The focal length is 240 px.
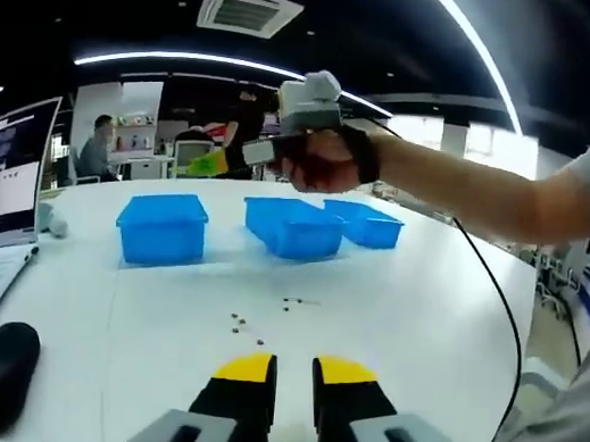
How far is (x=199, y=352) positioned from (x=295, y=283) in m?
0.148

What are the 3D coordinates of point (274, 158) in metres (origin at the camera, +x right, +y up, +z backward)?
(-0.021, 0.067, -0.249)

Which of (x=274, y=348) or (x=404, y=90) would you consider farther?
(x=404, y=90)

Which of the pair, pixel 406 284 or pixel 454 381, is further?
pixel 406 284

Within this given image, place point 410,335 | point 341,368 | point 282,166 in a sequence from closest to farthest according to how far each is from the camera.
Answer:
point 341,368 → point 410,335 → point 282,166

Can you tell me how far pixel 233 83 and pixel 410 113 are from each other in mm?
3919

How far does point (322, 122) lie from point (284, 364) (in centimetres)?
24.3

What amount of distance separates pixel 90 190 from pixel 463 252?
1.225 meters

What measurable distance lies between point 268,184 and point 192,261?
84.0 cm

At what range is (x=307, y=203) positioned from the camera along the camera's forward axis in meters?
0.470

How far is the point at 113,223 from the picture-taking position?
1.194 feet

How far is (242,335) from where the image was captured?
174 mm

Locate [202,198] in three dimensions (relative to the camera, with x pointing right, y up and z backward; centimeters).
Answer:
(-25.9, 6.8, -64.1)

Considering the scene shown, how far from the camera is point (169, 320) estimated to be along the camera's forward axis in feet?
0.559

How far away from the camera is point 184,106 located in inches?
168.41

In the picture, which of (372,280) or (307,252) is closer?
(372,280)

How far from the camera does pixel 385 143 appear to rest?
250 millimetres

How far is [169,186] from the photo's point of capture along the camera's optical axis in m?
0.776

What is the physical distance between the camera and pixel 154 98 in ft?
9.864

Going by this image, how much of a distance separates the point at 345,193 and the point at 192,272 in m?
1.083

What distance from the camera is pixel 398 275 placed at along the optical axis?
0.337 meters

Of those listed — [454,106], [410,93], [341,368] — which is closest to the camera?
[341,368]

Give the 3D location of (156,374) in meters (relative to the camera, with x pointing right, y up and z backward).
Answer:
(-0.093, -0.100, -0.115)
